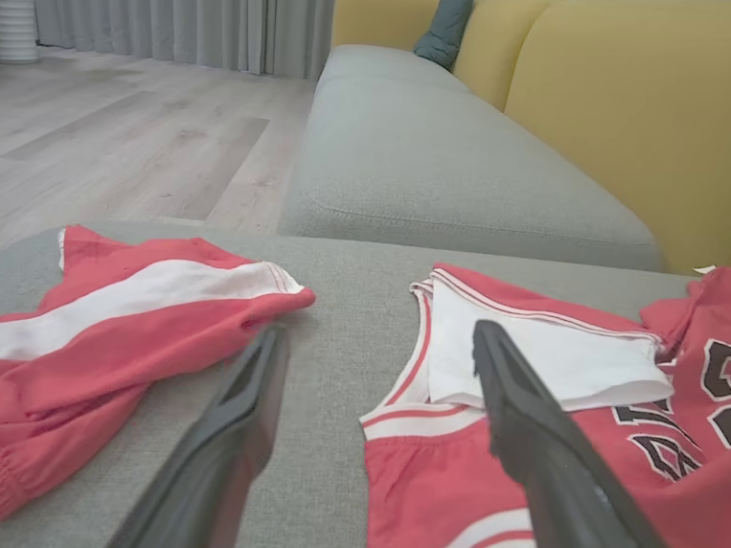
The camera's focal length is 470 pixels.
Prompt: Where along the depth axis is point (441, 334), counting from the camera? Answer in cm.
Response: 30.2 centimetres.

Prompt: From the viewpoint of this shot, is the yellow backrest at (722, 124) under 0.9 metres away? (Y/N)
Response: Y.

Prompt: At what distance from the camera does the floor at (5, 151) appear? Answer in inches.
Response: 60.3 inches.

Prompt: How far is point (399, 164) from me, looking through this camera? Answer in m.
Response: 0.707 metres.

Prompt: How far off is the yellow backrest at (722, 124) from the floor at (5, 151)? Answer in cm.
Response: 190.4 centimetres.

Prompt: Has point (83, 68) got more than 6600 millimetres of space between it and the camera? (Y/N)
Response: N.

